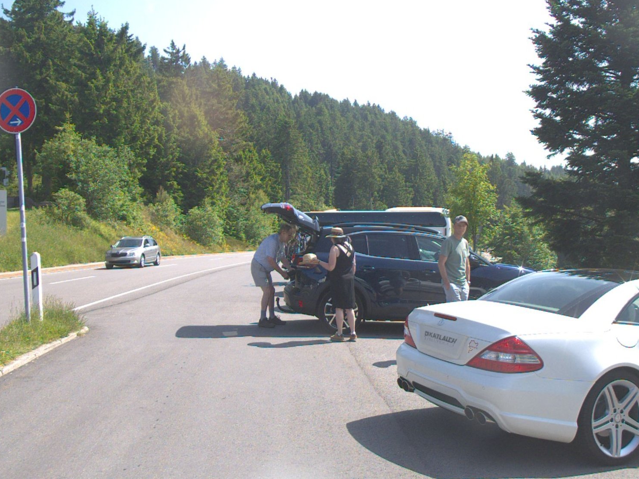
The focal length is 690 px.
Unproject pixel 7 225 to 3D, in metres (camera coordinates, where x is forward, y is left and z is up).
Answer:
(37.32, 16.80, 0.70)

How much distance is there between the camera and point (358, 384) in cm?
721

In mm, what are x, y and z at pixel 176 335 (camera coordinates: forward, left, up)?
(10333, 2133, -1362)

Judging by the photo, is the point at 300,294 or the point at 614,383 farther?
the point at 300,294

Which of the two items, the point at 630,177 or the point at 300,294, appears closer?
the point at 300,294

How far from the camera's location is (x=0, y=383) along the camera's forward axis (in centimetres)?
700

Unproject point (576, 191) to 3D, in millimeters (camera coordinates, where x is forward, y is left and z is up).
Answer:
(19122, -7058, 1251)

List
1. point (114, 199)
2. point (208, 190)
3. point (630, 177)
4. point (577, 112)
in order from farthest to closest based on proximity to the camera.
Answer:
point (208, 190) > point (114, 199) > point (577, 112) > point (630, 177)

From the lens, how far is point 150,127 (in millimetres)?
70892

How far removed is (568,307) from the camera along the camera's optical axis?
16.1 ft

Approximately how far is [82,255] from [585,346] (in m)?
39.4

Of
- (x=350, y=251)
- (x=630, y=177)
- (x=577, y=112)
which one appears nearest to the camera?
(x=350, y=251)

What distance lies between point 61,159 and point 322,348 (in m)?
44.7

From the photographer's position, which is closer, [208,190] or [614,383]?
[614,383]

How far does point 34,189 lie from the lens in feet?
235

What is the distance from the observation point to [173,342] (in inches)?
379

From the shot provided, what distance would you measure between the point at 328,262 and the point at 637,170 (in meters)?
13.3

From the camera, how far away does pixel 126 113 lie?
6149cm

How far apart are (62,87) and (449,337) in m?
56.6

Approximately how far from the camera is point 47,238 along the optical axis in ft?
129

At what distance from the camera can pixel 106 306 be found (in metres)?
14.2

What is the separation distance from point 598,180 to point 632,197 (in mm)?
1228

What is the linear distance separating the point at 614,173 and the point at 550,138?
2.74 meters
